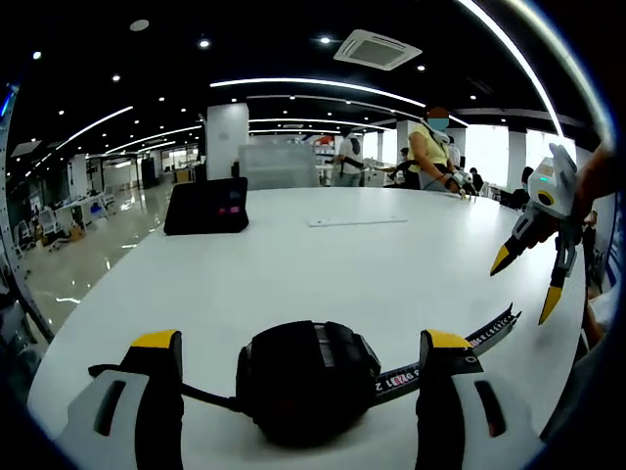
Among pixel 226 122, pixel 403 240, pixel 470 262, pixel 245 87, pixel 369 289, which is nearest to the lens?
pixel 369 289

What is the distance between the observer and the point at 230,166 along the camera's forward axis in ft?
15.888

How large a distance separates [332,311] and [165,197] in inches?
207.33

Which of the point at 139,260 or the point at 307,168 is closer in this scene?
the point at 139,260

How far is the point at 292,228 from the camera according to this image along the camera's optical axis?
0.512m

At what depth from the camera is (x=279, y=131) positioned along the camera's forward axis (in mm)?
5165

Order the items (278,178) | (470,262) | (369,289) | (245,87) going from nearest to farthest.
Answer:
(369,289) → (470,262) → (278,178) → (245,87)

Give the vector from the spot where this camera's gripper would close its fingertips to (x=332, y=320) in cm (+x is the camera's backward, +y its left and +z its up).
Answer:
(-10.9, -2.5, -3.6)

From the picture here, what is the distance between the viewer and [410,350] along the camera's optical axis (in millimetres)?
173

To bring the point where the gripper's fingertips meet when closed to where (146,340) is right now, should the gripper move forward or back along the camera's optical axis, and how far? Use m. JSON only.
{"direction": "back", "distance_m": 0.044}

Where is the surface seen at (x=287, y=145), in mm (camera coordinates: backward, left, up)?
(-1185, 124, 576)

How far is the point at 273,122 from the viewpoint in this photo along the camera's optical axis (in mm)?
5205

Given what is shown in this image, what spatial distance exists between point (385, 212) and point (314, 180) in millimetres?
691

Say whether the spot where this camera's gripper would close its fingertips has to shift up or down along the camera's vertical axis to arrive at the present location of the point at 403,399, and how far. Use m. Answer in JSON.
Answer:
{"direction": "down", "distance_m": 0.078}

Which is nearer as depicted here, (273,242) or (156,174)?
(273,242)

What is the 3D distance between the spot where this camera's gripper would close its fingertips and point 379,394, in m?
0.081

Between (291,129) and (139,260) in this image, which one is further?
(291,129)

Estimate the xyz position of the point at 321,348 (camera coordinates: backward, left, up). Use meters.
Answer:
(-0.089, -0.007, -0.052)

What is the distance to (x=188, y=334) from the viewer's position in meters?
0.188

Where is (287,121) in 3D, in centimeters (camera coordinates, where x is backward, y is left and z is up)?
(-524.4, 57.5, 334.2)

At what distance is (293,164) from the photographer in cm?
120.9

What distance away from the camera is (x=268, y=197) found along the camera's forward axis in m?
0.898

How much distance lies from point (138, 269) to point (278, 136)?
18.552 feet

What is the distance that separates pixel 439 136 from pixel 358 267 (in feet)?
5.075

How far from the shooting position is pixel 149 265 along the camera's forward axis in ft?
1.044

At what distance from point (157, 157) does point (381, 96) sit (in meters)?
6.585

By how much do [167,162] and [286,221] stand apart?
6.312 m
